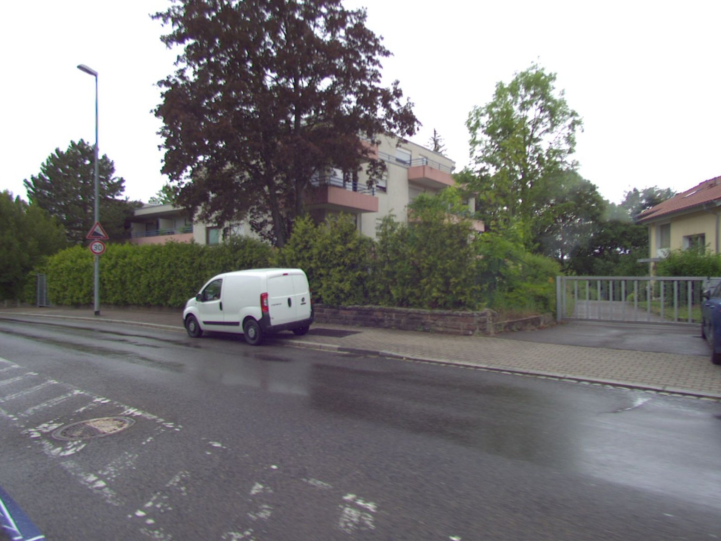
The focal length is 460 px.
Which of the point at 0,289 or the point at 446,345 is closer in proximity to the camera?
the point at 446,345

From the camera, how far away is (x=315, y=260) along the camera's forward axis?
536 inches

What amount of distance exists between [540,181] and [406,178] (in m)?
12.3

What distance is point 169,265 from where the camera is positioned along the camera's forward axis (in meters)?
19.0

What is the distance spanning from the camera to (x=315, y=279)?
13.9m

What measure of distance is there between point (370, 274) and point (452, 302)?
8.60ft

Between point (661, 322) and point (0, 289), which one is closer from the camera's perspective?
point (661, 322)

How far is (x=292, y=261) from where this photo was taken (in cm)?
1408

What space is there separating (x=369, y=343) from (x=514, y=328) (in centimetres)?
361

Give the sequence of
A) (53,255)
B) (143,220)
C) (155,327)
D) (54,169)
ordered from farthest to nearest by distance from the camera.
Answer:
(143,220) > (54,169) > (53,255) > (155,327)

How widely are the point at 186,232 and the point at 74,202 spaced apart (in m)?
9.23

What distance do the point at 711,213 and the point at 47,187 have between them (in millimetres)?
45699

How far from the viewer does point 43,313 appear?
24.8 metres

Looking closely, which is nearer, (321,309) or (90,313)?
(321,309)

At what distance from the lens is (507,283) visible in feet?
41.5

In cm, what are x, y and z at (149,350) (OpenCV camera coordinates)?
(-919, 337, 2012)

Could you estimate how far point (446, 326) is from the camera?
11.1 metres

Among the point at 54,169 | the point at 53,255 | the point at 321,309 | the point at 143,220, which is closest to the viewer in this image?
the point at 321,309

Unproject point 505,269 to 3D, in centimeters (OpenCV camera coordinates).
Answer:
(407, -3, 1290)

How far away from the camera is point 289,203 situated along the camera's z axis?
20655mm

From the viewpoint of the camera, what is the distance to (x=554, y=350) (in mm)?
8744

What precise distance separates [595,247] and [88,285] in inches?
2295

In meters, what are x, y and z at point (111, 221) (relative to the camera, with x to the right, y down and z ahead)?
(-20.36, -3.88, 37.78)
